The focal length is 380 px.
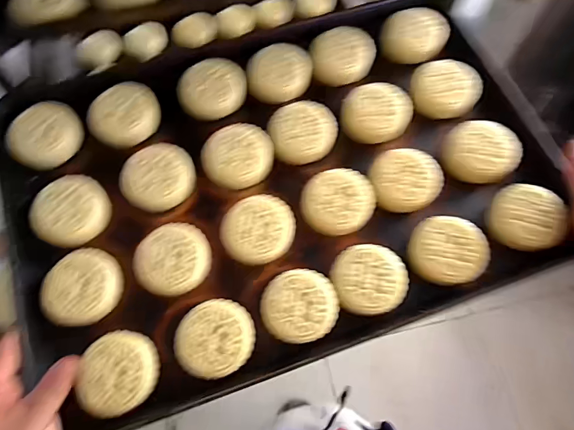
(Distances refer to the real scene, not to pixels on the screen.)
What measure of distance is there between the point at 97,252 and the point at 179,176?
4.69 inches

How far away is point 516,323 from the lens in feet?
4.536

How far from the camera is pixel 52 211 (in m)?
0.405

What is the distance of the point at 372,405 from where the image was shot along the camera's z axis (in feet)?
4.662

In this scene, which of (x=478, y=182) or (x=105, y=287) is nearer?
(x=105, y=287)

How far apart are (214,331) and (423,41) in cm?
43.9

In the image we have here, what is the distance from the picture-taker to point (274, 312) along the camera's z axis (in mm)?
377

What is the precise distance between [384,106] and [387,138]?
0.126 ft

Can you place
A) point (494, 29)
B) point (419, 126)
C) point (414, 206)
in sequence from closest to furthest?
1. point (414, 206)
2. point (419, 126)
3. point (494, 29)

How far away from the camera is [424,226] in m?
0.411

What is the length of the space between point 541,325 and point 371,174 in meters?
1.274

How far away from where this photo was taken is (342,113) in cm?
47.8

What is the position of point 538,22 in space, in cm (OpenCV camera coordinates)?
(88.7, -67.7, 140.1)

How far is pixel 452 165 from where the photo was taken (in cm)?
45.2

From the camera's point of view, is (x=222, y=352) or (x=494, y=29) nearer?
(x=222, y=352)

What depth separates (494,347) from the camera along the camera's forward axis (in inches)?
55.50

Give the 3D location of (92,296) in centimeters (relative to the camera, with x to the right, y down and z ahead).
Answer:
(-19.3, 8.1, 37.5)

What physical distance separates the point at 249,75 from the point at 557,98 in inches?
64.15

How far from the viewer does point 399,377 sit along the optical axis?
1.449 meters

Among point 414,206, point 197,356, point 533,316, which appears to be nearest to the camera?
point 197,356

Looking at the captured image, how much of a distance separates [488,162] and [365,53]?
0.205 metres

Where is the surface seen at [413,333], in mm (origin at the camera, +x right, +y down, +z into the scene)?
(489, 459, 1466)

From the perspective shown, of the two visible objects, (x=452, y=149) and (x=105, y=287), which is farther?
(x=452, y=149)
